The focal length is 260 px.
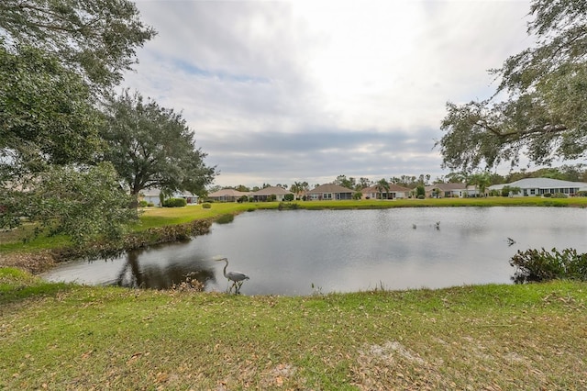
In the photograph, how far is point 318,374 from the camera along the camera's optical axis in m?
3.29

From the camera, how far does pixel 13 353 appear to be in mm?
3629

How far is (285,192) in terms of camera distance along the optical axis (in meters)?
70.1

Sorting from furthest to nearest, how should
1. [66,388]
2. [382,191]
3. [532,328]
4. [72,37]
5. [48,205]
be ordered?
1. [382,191]
2. [72,37]
3. [48,205]
4. [532,328]
5. [66,388]

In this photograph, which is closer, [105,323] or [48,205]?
[105,323]

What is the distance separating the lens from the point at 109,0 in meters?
7.74

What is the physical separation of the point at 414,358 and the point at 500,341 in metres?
1.58

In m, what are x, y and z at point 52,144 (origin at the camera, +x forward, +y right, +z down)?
(6.00, -5.49, -1.16)

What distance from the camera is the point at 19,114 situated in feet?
16.1

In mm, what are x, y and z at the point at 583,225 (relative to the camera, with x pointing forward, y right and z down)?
(20875, 23053, 2367)

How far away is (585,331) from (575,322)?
1.50 feet

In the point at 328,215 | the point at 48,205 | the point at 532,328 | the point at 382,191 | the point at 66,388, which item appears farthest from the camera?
the point at 382,191

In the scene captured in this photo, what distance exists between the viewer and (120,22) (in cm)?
821

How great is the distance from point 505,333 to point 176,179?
19.7m

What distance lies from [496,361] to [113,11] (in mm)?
12168

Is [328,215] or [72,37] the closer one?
[72,37]

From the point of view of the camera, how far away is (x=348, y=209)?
1630 inches

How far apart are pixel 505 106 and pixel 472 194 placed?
7272cm

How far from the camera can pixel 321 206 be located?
44.8 meters

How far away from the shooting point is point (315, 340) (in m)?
4.11

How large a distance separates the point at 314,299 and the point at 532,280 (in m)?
8.66

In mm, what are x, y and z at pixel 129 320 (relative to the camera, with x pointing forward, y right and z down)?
(4758, -2963, 2266)

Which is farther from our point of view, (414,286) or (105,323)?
(414,286)
